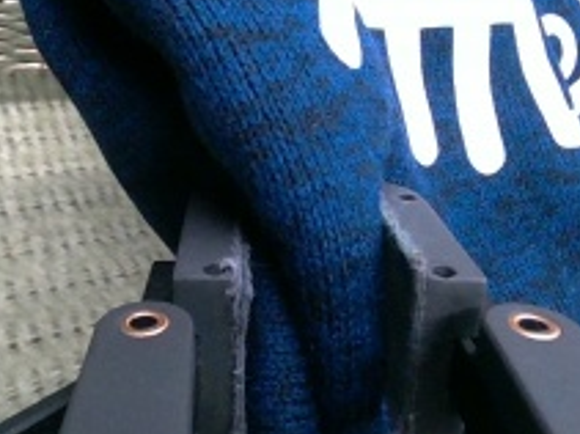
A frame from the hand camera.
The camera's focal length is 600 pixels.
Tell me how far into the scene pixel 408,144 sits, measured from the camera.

0.127 metres

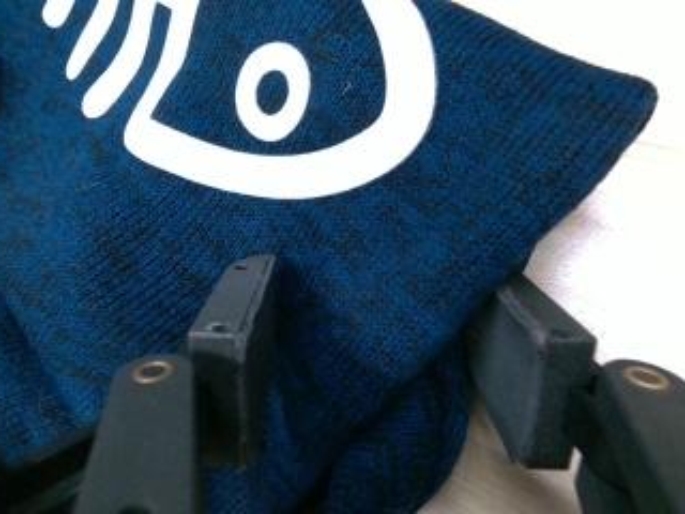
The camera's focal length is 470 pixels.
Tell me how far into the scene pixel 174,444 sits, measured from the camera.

0.049 metres

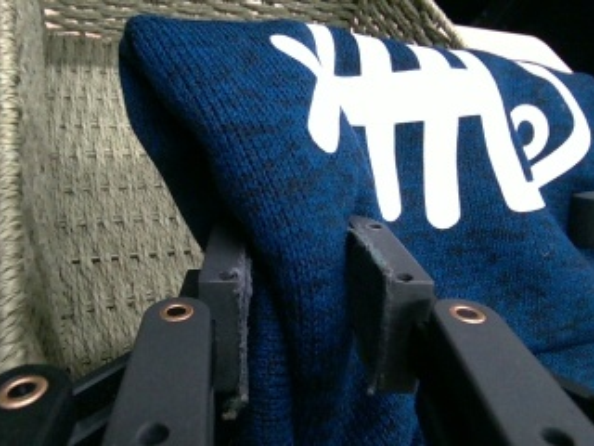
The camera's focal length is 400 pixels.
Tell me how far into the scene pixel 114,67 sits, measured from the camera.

0.298 metres

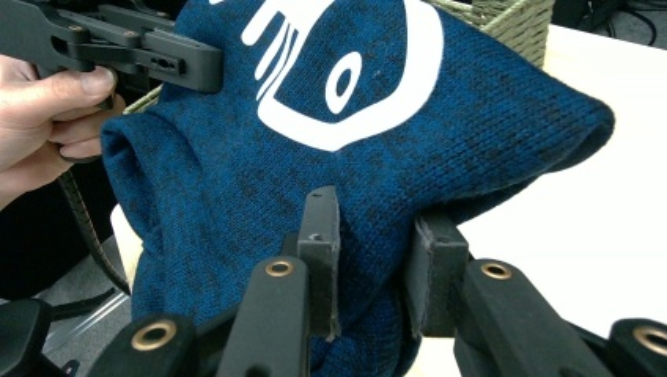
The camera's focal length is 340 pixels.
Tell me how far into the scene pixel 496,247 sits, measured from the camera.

0.292 metres

